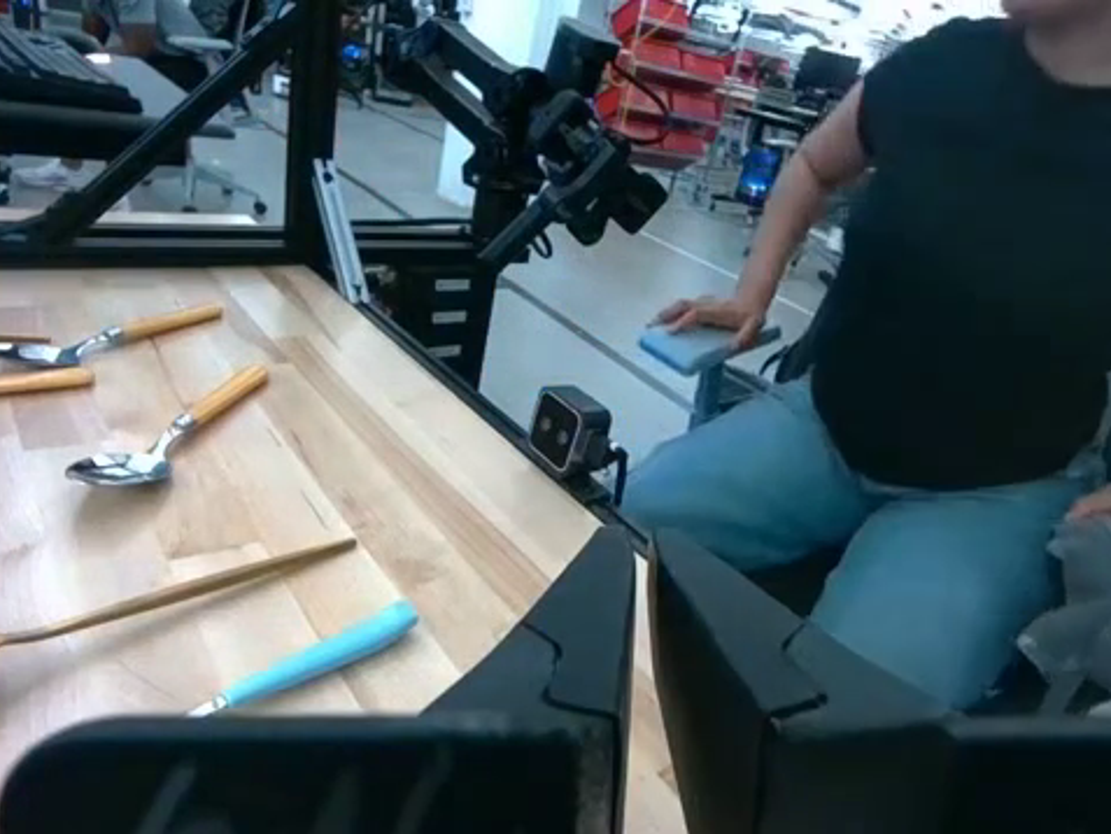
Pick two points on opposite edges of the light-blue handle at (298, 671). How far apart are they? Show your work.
Actual span ≈ 8.3 cm
Opposite edges: (232, 705), (415, 612)
Span in pixels = √((415 - 232)² + (705 - 612)²) = 205 px
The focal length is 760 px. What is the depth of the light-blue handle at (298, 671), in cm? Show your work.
Distance = focal length × actual span / span in pixels = 760 × 8.3 / 205 = 30.8 cm
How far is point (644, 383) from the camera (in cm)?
270.4
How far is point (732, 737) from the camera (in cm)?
6.8
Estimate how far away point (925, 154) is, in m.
0.63
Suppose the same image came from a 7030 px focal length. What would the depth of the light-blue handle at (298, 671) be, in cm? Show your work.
Distance = focal length × actual span / span in pixels = 7030 × 8.3 / 205 = 284.6 cm
